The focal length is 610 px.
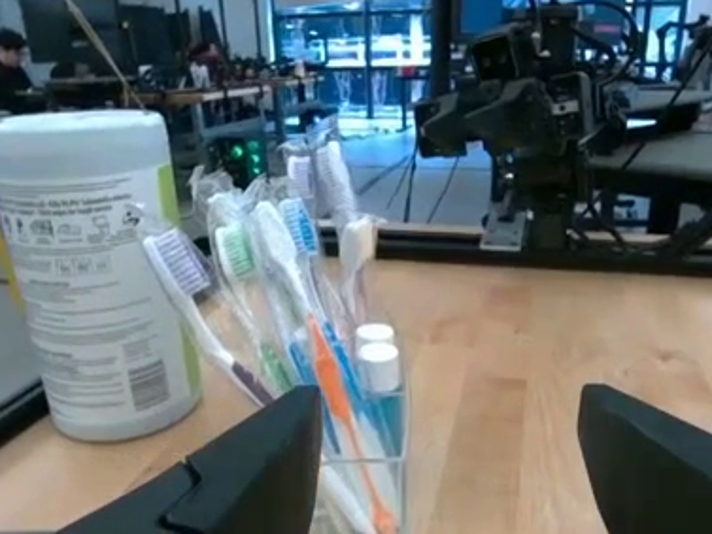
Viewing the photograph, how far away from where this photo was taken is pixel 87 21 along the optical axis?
449.1 cm

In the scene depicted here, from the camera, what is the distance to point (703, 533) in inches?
2.65

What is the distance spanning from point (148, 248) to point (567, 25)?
0.50 metres

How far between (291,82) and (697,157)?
15.368 ft

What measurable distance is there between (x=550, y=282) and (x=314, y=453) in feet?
2.07

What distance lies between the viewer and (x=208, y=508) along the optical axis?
0.06m

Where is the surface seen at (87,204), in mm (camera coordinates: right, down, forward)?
(-158, -36, 373)

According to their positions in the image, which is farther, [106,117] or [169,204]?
[169,204]

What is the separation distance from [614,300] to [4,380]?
2.33 metres

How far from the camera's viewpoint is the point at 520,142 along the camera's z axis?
0.56m

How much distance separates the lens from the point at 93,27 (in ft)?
14.74

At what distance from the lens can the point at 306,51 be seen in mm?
5396

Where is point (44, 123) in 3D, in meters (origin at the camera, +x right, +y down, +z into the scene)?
(-0.180, -0.083, 0.368)

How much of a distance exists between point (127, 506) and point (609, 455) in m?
0.07

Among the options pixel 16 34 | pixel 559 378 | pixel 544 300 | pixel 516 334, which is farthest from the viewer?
pixel 16 34

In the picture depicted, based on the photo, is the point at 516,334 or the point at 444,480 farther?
the point at 516,334

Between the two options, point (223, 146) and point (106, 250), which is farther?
point (223, 146)

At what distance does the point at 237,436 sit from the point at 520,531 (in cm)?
28.9

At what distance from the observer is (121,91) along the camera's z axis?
175.20 inches

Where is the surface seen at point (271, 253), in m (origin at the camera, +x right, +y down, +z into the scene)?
(-0.041, -0.006, 0.306)

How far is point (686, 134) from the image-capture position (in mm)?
1254

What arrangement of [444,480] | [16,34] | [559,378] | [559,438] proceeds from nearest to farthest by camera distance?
[444,480] → [559,438] → [559,378] → [16,34]

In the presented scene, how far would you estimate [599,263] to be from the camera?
713mm
